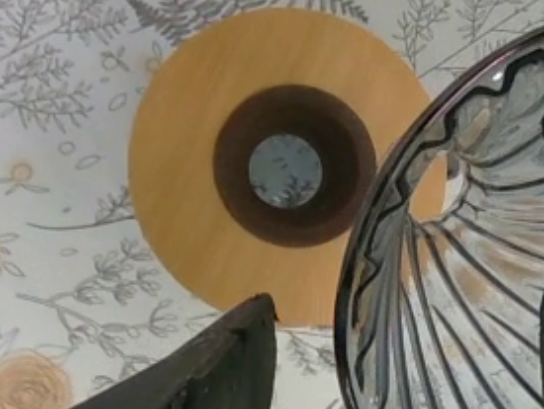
Which is closest to the camera between the spot at pixel (248, 157) and the spot at pixel (72, 178)? the spot at pixel (248, 157)
At what distance from the camera does the spot at pixel (467, 236) appear? Round it. 7in
Guess how far the spot at pixel (48, 299) is from the lens. Round it. 15in
